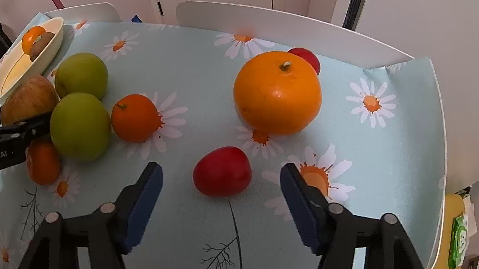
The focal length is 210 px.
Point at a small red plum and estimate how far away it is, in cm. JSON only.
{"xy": [222, 171], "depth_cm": 11.2}
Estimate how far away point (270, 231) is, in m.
0.11
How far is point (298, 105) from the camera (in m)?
0.12
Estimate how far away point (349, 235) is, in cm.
5.4
